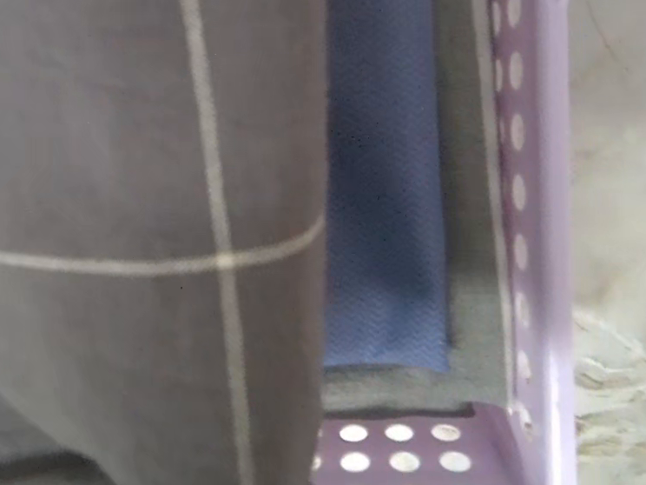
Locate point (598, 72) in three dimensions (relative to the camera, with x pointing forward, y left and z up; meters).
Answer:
(0.218, -0.098, 0.058)

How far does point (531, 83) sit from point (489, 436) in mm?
101

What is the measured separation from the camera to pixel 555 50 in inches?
5.42

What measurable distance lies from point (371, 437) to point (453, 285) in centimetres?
5.9

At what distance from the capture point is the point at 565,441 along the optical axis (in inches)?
6.13

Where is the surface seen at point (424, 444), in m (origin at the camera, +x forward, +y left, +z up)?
(0.190, -0.030, -0.057)

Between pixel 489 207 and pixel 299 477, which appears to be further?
pixel 489 207

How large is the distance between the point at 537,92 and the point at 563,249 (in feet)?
0.118

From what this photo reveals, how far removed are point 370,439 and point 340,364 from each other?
0.118ft

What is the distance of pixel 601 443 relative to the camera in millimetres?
243

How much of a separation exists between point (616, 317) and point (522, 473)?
0.296ft

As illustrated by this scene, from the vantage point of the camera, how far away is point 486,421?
0.192 meters

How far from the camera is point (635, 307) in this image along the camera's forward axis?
23.3 cm

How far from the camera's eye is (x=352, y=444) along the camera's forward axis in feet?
0.631

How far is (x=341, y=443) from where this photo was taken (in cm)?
19.2

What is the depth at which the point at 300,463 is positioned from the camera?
8.9cm

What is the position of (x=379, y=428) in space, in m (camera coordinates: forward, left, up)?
(0.199, -0.017, -0.055)

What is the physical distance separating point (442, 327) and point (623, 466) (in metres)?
0.129

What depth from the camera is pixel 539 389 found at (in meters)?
0.159
